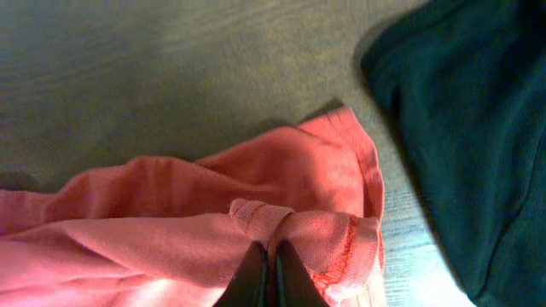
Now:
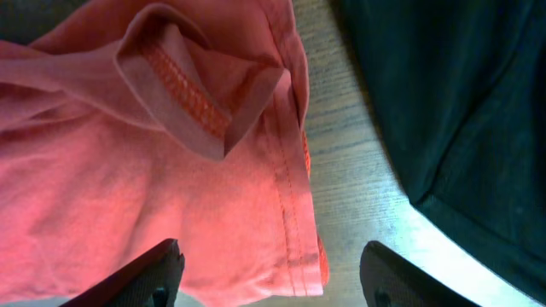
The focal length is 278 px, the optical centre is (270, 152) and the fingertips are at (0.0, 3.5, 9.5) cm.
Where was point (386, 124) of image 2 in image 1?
[443, 233]
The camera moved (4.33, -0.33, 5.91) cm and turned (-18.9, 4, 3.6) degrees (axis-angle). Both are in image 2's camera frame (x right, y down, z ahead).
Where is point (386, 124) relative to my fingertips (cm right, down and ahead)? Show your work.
Match in image 1: (443, 233)
Lens distortion: small, but the point shifts too little to triangulate reliably
Depth by eye ≈ 12.1 cm
Right of the camera = (x - centre x) * depth / focal length = (386 - 270) * 12.1 / 278 = 5.0 cm
Down from the camera = (y - centre y) * depth / focal length = (124 - 152) * 12.1 / 278 = -1.2 cm
Offset = (right, down, depth) - fingertips = (5.0, -1.2, 12.1) - (0.0, 3.5, 9.5) = (5.0, -4.7, 2.6) cm
Between the fingers? no
